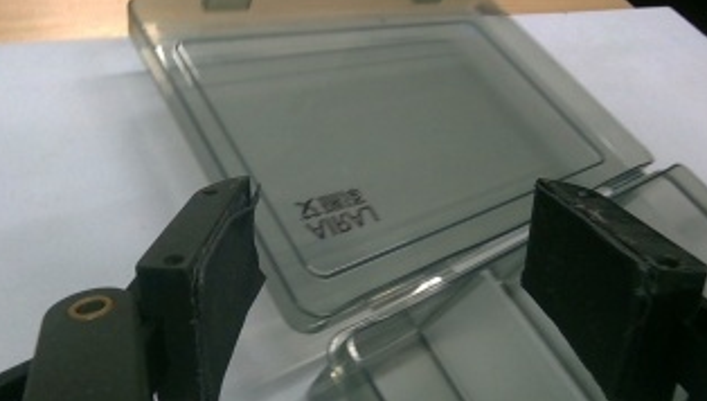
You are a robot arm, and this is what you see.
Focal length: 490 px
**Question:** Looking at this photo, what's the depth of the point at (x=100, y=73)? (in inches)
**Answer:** 7.4

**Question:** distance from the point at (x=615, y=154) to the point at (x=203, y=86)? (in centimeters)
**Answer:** 23.1

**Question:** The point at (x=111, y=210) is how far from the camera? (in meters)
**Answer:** 0.156

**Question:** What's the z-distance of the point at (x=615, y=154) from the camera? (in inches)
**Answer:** 11.2

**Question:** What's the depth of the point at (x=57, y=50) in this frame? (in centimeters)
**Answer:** 18.7

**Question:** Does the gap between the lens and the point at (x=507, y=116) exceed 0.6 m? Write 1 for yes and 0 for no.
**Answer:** 0

